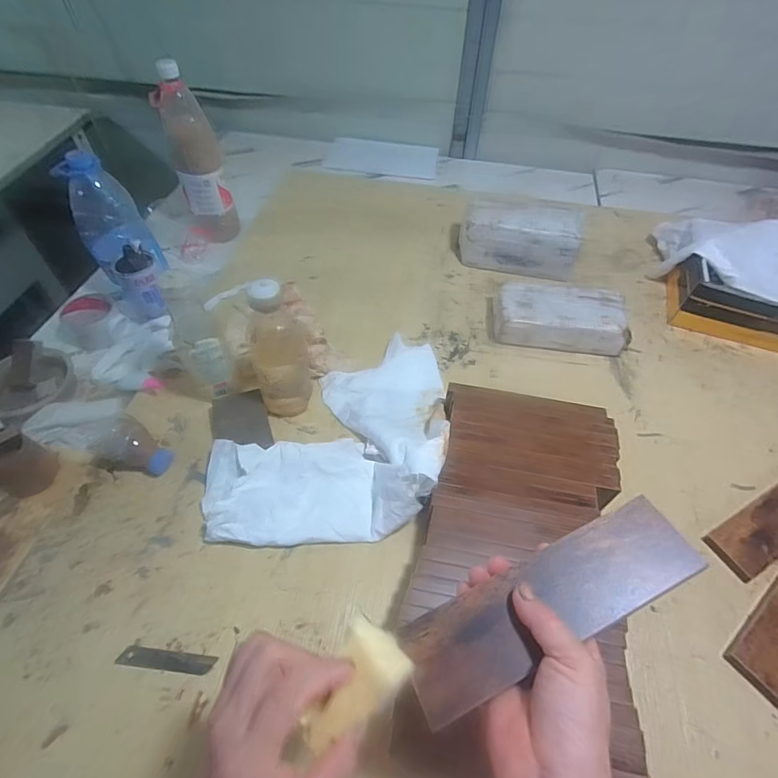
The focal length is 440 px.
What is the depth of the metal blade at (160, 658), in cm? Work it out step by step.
Endpoints: (120, 654), (213, 667)
Actual size ≈ 9.7 cm
Apparent size = √((213 - 120)² + (667 - 654)²) = 94 px
Distance from the camera = focal length × actual size / apparent size = 440 × 9.7 / 94 = 45.4 cm
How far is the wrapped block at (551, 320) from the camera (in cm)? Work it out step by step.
Endpoints: (490, 311), (629, 327)
Actual size ≈ 23.9 cm
Apparent size = √((629 - 490)² + (327 - 311)²) = 140 px
Distance from the camera = focal length × actual size / apparent size = 440 × 23.9 / 140 = 75.1 cm
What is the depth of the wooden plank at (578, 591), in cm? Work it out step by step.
Endpoints: (413, 685), (676, 528)
Actual size ≈ 21.2 cm
Apparent size = √((676 - 413)² + (685 - 528)²) = 306 px
Distance from the camera = focal length × actual size / apparent size = 440 × 21.2 / 306 = 30.5 cm
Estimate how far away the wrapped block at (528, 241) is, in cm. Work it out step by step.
Endpoints: (459, 229), (581, 247)
Actual size ≈ 23.6 cm
Apparent size = √((581 - 459)² + (247 - 229)²) = 123 px
Distance from the camera = focal length × actual size / apparent size = 440 × 23.6 / 123 = 84.4 cm
